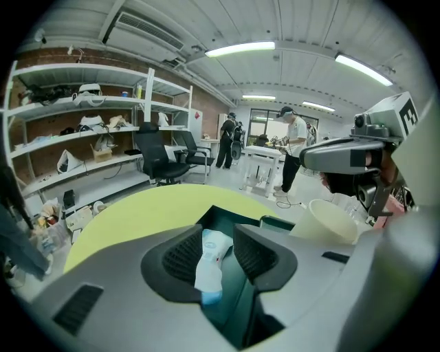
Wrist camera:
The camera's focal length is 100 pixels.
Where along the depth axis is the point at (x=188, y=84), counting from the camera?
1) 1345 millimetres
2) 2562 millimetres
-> 2)
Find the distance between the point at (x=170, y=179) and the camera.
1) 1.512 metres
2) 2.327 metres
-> 1)
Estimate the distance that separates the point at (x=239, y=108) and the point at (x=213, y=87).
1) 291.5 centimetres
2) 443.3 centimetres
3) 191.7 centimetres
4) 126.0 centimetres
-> 1)
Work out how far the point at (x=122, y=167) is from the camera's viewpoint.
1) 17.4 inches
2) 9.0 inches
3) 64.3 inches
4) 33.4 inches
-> 3)
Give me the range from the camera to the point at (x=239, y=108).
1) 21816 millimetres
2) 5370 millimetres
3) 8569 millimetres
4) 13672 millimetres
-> 2)
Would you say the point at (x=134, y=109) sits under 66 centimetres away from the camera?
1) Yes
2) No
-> 2)
